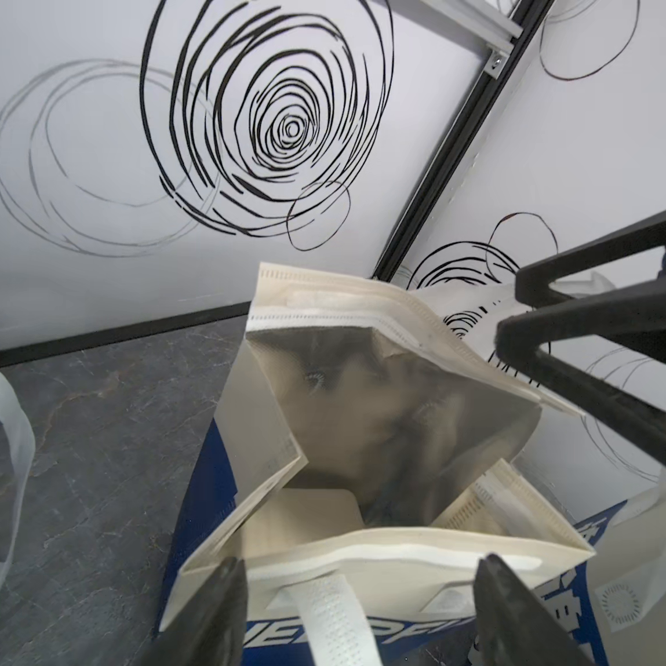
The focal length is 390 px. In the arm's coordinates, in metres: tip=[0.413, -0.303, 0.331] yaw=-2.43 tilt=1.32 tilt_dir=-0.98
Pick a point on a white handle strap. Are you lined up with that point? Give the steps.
White handle strap: pixel (334, 619)
Going straight down, the gripper lands at: (299, 623)
Error right in the picture: about 0.011 m
Error up in the picture: about 0.001 m
Picture right, in the arm's axes = (cos(yaw), sin(yaw)) = (cos(-2.43), sin(-2.43)) = (-0.757, -0.653)
Picture up, in the arm's axes = (-sin(yaw), cos(yaw)) = (0.653, -0.757)
Move = error right * picture right + error up * picture up = 0.011 * (-0.757, -0.653) + 0.001 * (0.653, -0.757) = (-0.008, -0.008) m
Target = tip + move = (0.413, -0.303) + (-0.008, -0.008) = (0.405, -0.311) m
Distance to move = sqrt((-0.008)^2 + (-0.008)^2) = 0.011 m
Lined up (within 0.02 m)? 0.011 < 0.02, so yes
